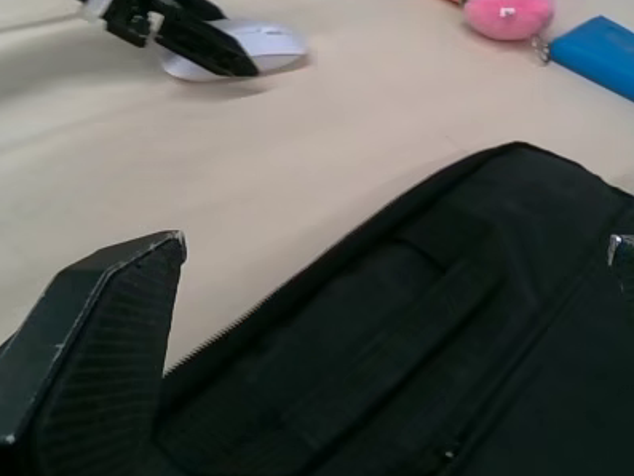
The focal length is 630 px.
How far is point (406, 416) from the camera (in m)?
0.237
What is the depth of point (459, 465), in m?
0.225
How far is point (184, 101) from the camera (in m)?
0.409
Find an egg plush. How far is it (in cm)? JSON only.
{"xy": [508, 8], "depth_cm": 52.8}
